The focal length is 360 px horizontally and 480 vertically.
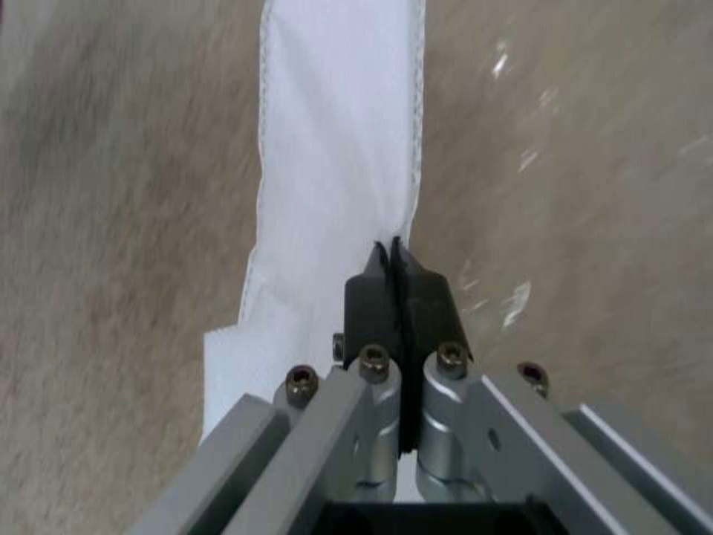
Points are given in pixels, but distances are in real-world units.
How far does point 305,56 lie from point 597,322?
0.168 metres

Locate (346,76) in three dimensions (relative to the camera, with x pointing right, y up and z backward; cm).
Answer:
(-0.5, 6.6, -16.4)

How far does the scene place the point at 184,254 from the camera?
0.242m

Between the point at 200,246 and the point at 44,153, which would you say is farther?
the point at 44,153

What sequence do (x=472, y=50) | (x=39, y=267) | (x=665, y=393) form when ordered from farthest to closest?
1. (x=39, y=267)
2. (x=472, y=50)
3. (x=665, y=393)

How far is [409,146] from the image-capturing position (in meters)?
0.153

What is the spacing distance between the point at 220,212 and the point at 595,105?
0.747ft

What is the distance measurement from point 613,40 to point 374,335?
0.197 metres

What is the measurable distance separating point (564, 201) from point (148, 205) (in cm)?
26.9

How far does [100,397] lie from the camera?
237 millimetres

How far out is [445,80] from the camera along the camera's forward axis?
0.219 meters

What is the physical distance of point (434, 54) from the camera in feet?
0.738

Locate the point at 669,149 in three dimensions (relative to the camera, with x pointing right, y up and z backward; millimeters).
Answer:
(155, 45, -180)

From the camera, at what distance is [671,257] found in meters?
0.170

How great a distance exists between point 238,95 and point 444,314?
0.213 meters

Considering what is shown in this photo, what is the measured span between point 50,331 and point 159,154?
0.403ft

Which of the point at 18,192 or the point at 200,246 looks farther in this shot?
the point at 18,192

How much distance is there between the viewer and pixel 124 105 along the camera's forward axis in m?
0.289

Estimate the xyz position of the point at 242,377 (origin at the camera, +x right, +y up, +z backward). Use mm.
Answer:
(-63, -44, -199)

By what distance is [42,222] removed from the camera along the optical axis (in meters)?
0.285

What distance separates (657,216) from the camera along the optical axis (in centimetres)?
17.5

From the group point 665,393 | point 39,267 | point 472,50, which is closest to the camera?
point 665,393
